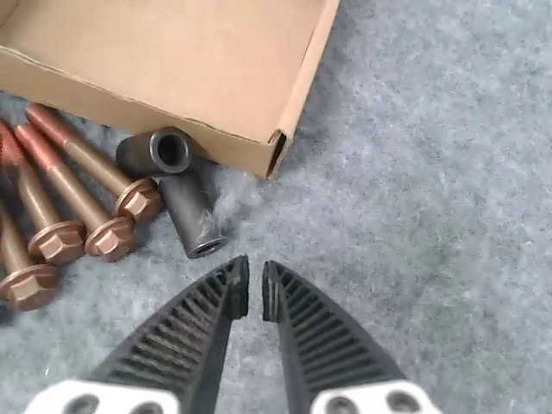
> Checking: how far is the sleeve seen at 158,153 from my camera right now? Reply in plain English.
I'd say 15.0 centimetres.
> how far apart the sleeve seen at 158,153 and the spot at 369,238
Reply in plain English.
Somewhere around 9.8 centimetres.
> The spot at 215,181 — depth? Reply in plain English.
It's 17.8 centimetres away.
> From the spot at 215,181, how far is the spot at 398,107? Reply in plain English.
Around 10.3 centimetres, point to point.
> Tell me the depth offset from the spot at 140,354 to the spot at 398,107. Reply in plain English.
11.8 centimetres farther.
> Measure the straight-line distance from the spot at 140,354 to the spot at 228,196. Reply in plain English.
Around 9.8 centimetres.
